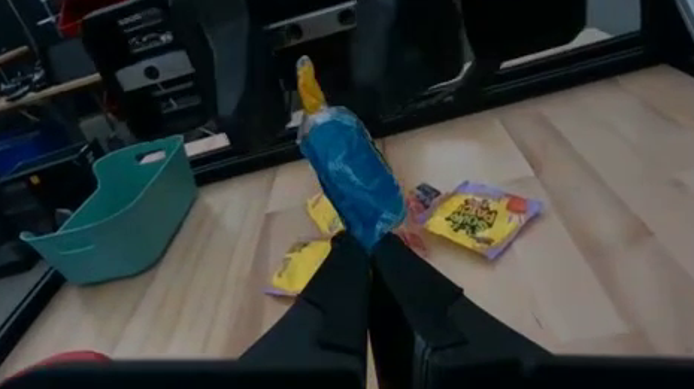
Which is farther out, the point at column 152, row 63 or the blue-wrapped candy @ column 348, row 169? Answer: the point at column 152, row 63
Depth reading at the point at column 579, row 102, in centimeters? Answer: about 55.3 centimeters
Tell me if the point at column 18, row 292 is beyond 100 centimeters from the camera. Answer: yep
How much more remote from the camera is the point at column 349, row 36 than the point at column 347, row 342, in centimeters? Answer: about 12.1 centimeters
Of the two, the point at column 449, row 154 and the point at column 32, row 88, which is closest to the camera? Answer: the point at column 449, row 154
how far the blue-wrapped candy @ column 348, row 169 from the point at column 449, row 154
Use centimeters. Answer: about 45.0 centimeters
